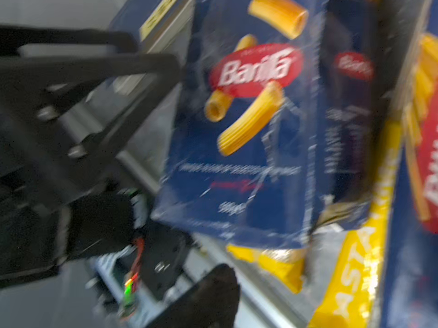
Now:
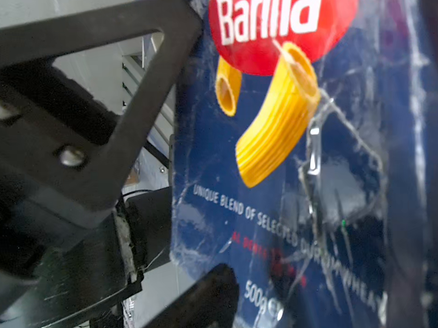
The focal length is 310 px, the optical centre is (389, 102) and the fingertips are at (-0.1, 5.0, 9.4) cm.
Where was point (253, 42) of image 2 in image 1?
[247, 82]
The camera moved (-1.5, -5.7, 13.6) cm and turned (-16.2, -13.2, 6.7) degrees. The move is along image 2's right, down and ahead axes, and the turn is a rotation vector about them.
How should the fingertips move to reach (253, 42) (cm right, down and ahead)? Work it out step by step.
Match in image 1: (247, 82)
Lens distortion: small, but non-square pixels can throw off triangulation
Estimated depth ≈ 9.8 cm
Right of the camera = (x − centre x) × depth ÷ focal length = (253 − 389) × 9.8 ÷ 310 = -4.3 cm
Down from the camera = (y − centre y) × depth ÷ focal length = (42 − 102) × 9.8 ÷ 310 = -1.9 cm
From the fingertips = (right, down, depth) − fingertips = (-4.3, -1.9, 9.8) − (-0.1, 5.0, 9.4) = (-4.2, -6.9, 0.4) cm
If I closed now, would that point be between the fingertips? no
